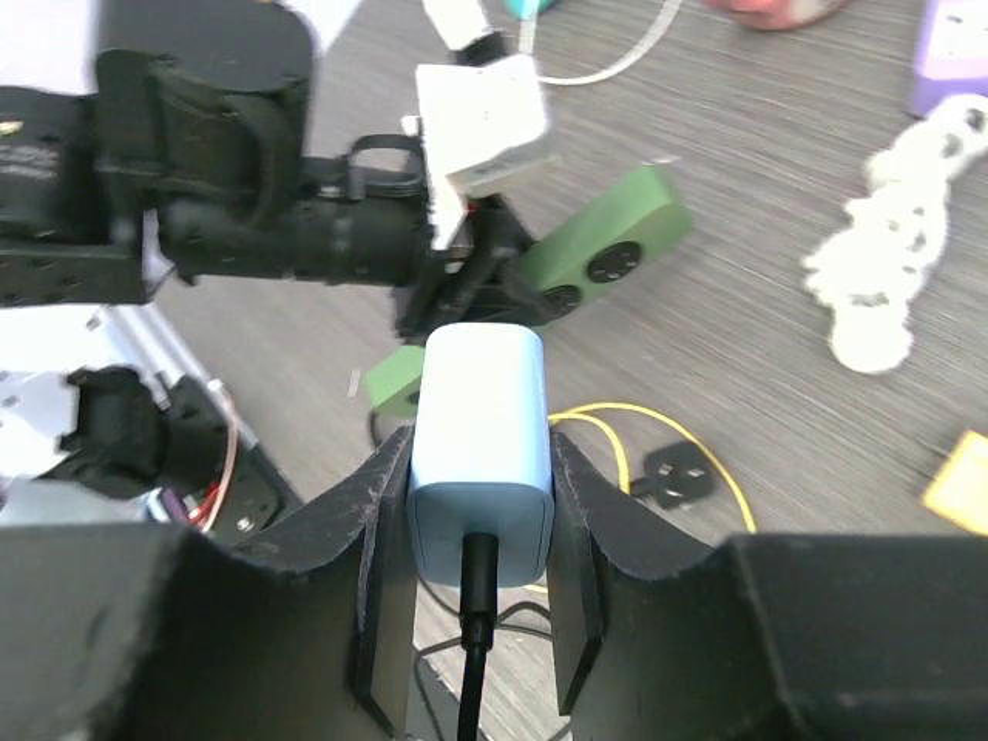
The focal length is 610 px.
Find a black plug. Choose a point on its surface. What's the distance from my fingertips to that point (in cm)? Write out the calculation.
Where the fingertips would meet: pixel (484, 442), depth ≈ 14.9 cm
Black plug: pixel (676, 479), depth ≈ 34.7 cm
Forward = object depth - fingertip depth = 34.7 - 14.9 = 19.8 cm
Right of the fingertips ≈ 10.7 cm
Down from the fingertips ≈ 4.5 cm
Straight-line distance = sqrt(forward^2 + right^2 + down^2) = sqrt(19.8^2 + 10.7^2 + 4.5^2) = 23.0 cm
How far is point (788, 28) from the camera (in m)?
0.407
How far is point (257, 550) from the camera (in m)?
0.072
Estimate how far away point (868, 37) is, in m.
0.385
